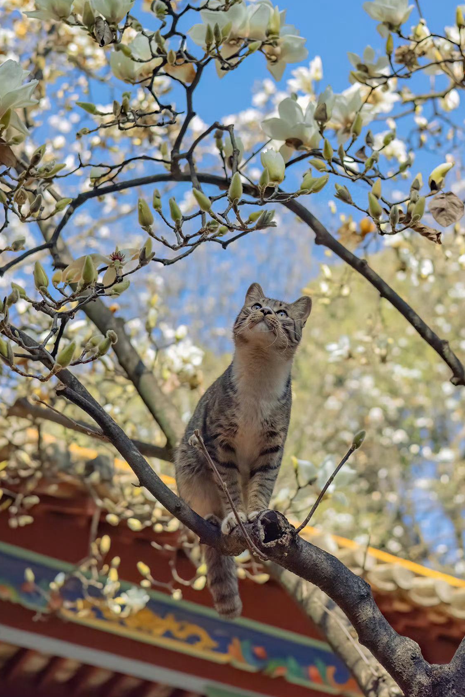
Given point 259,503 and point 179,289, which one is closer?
point 259,503

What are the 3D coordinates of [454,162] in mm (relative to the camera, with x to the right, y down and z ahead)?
(778, -653, 2963)

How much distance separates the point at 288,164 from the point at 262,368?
74cm

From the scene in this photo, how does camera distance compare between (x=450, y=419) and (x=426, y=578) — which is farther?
(x=450, y=419)

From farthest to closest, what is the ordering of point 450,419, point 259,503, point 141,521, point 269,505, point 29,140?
point 450,419, point 29,140, point 141,521, point 269,505, point 259,503

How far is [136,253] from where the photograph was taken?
7.25 ft

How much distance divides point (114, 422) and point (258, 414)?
1.01m

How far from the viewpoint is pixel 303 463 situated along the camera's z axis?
3375 millimetres

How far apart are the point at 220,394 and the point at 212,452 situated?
23 centimetres

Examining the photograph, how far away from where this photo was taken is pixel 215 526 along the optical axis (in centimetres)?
270

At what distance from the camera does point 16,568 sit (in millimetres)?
4455

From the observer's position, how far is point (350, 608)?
2.19 meters

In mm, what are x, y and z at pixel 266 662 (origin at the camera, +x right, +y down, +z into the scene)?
(196, 1827, 4926)

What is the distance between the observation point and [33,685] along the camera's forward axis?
4.72 metres

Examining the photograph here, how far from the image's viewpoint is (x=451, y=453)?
1460 centimetres

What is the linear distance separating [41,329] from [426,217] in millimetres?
2120

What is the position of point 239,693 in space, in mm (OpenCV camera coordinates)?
(40, 2009, 4926)

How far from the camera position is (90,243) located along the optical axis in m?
8.10

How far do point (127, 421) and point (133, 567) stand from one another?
966 millimetres

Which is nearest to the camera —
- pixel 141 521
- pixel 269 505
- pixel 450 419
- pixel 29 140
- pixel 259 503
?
pixel 259 503

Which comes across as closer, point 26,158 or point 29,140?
point 26,158

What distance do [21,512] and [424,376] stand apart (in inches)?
459

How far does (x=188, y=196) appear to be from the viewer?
10.5m
